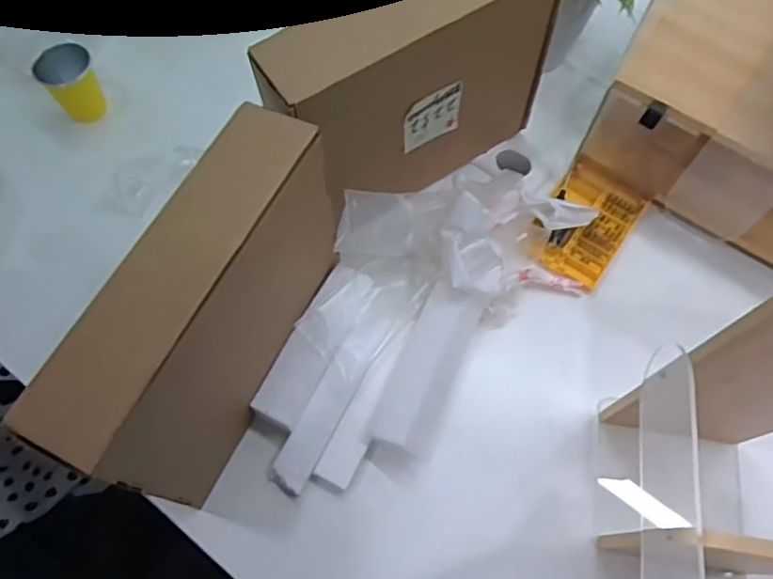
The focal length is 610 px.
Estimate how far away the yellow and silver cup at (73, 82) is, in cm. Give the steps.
Endpoints: (45, 49), (104, 116)
Real span: about 12.1 cm
Apparent span = sqrt((104 - 45)^2 + (116 - 49)^2) = 89 px
Depth = focal length * real span / apparent span = 610 * 12.1 / 89 = 82.9 cm
